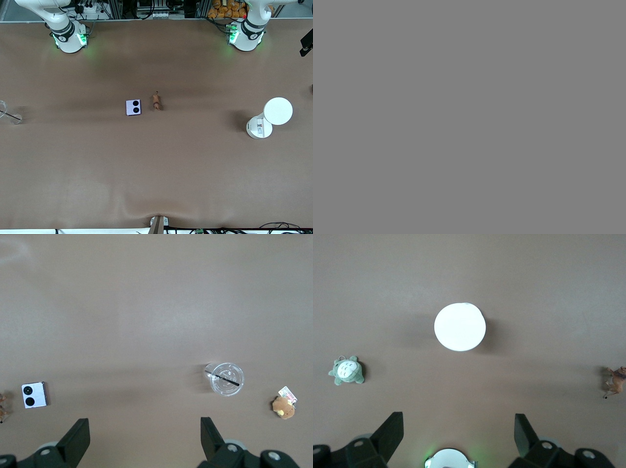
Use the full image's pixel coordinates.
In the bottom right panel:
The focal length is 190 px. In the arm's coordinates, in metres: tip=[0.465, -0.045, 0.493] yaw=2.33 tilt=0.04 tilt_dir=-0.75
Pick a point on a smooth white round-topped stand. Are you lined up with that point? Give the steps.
Smooth white round-topped stand: pixel (460, 327)
Spot straight below the gripper: (473, 357)
Offset right in the image ≈ -0.022 m
Offset up in the image ≈ 0.096 m
Image right, in the arm's axes = (cos(yaw), sin(yaw)) = (cos(2.33), sin(2.33)) = (-0.688, 0.725)
Image up, in the arm's axes = (-sin(yaw), cos(yaw)) = (-0.725, -0.688)
Move = offset right * image right + offset up * image up = -0.022 * (-0.688, 0.725) + 0.096 * (-0.725, -0.688) = (-0.054, -0.082) m
Goal = tip + move = (0.465, -0.045) + (-0.054, -0.082) = (0.411, -0.127) m
Distance to move = sqrt((-0.054)^2 + (-0.082)^2) = 0.098 m
Lined up (within 0.02 m)? 0.098 >= 0.02, so no
